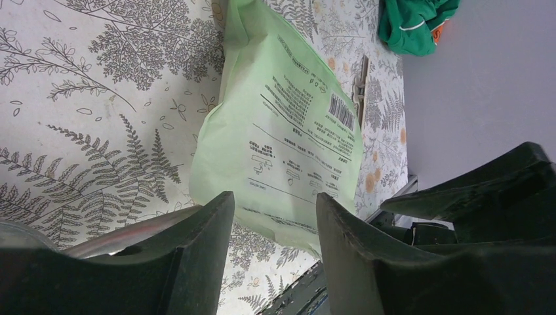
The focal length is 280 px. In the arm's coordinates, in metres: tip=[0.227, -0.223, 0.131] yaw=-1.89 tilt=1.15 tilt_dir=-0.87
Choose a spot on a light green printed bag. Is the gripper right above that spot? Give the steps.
Light green printed bag: pixel (278, 153)
Going straight down, the gripper lands at: (203, 189)
Error right in the picture ~ 0.092 m
Error up in the picture ~ 0.027 m
Picture right, in the arm's axes = (cos(yaw), sin(yaw)) = (cos(-1.89), sin(-1.89)) = (-0.314, -0.949)
Picture up, in the arm's axes = (-sin(yaw), cos(yaw)) = (0.949, -0.314)
Move = error right * picture right + error up * picture up = 0.092 * (-0.314, -0.949) + 0.027 * (0.949, -0.314) = (-0.003, -0.096) m
Target = tip + move = (0.227, -0.223) + (-0.003, -0.096) = (0.224, -0.319) m
Distance to move = sqrt((-0.003)**2 + (-0.096)**2) = 0.096 m
Lined up (within 0.02 m)? 0.096 >= 0.02, so no
